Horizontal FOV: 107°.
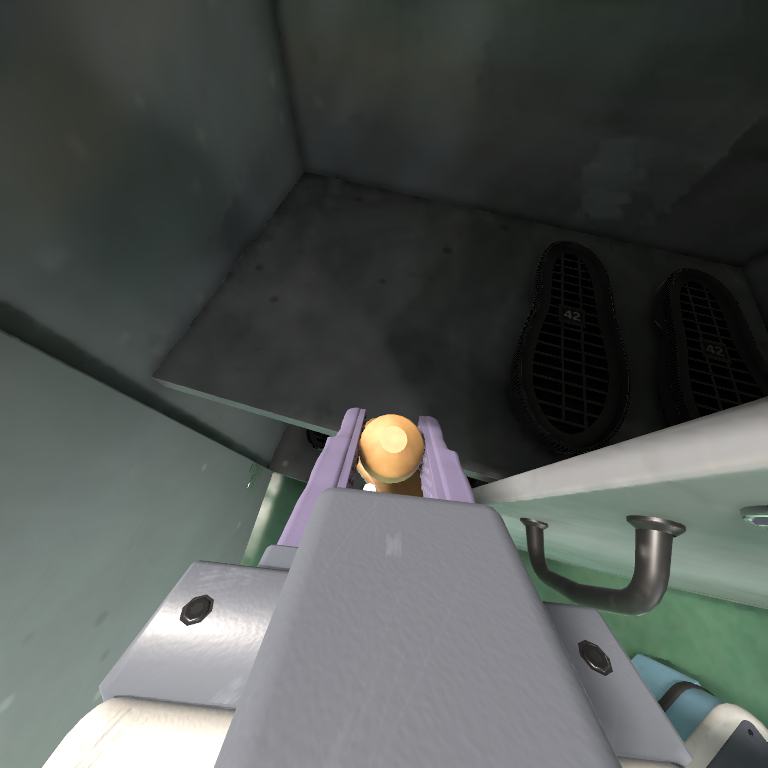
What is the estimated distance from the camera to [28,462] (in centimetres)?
19.5

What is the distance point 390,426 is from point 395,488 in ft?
0.21

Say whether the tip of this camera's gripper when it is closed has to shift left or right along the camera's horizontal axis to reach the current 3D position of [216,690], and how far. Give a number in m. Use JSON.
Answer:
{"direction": "left", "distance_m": 0.027}

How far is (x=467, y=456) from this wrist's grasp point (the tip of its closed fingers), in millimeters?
142

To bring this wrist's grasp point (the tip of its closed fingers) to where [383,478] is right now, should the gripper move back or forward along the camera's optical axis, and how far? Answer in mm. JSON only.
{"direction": "back", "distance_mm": 40}

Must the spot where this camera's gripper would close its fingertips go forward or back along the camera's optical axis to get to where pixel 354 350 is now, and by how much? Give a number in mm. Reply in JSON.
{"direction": "forward", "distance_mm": 157}

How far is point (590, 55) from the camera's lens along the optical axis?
293mm

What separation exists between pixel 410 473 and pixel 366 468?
20mm

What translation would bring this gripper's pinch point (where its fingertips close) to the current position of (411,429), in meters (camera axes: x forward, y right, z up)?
(-0.038, 0.008, 0.003)

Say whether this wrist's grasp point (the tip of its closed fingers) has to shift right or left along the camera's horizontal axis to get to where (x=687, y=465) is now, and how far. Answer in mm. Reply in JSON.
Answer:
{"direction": "right", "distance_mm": 87}

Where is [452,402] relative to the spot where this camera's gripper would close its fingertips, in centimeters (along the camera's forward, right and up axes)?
(13.4, 6.9, 0.4)

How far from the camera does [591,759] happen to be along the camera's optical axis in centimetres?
2.1

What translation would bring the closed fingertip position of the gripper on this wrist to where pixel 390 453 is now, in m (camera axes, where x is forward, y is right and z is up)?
(-0.047, -0.002, -0.005)

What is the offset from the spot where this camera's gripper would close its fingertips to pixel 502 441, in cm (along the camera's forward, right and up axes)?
(11.8, 11.6, -3.4)

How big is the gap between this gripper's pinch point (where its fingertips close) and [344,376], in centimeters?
15.3

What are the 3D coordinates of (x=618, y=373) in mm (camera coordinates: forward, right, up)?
(299, 250, 11)

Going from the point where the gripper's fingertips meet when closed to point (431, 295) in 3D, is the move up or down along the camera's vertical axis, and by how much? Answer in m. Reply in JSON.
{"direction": "up", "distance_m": 0.140}

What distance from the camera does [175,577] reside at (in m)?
0.38

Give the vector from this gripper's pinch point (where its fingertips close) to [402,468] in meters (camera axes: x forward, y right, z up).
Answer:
(-0.044, 0.004, -0.013)
